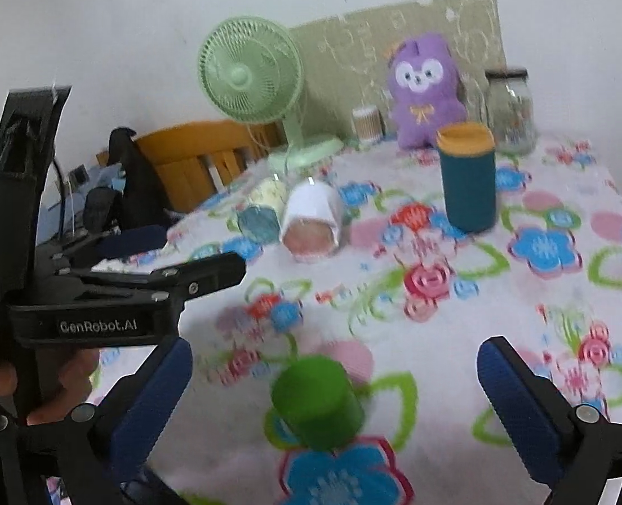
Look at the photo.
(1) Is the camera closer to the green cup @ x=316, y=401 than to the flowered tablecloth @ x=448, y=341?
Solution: yes
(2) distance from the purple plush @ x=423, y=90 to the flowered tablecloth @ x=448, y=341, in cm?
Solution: Best guess: 47.0 centimeters.
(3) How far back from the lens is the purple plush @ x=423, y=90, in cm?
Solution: 54.2 centimeters.
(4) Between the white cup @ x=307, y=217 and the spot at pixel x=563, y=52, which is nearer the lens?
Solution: That would be the white cup @ x=307, y=217.
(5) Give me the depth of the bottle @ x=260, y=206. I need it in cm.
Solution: About 42.6 centimeters from the camera.
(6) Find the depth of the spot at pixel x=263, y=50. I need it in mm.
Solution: I'd estimate 531 millimeters.
